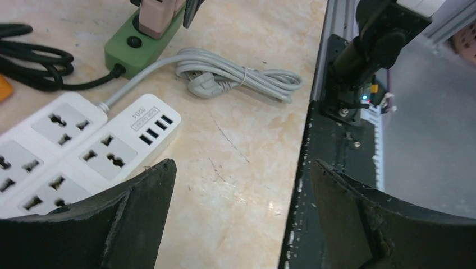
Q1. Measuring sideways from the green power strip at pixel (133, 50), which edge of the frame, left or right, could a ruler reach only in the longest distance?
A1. Right

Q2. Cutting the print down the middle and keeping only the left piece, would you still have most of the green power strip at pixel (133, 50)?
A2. Yes

